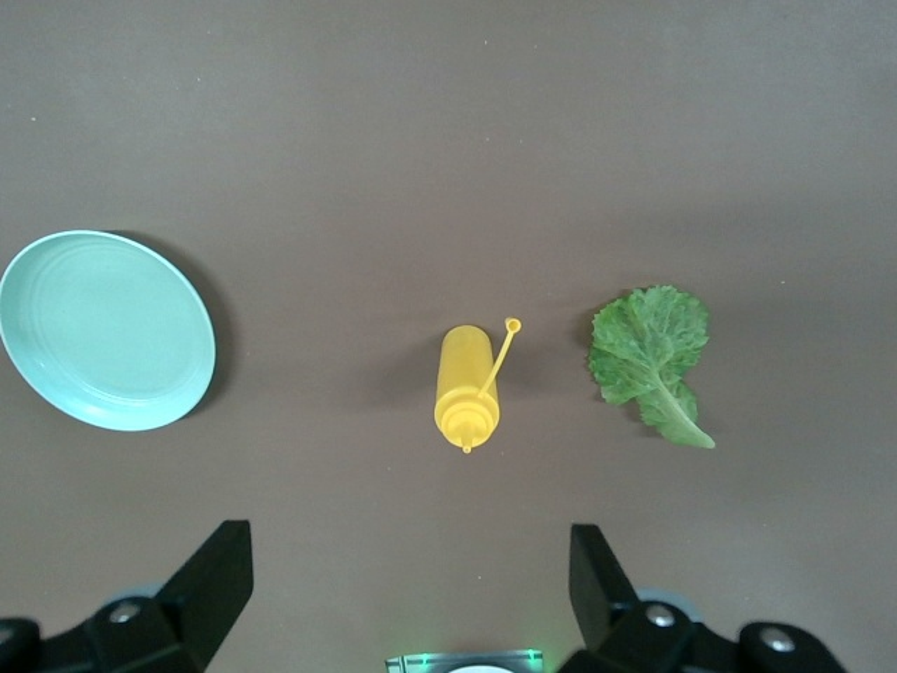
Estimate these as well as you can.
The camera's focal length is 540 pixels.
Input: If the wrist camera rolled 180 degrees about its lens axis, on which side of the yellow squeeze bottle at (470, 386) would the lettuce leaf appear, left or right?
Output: Left
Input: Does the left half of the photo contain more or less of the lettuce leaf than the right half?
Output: Less
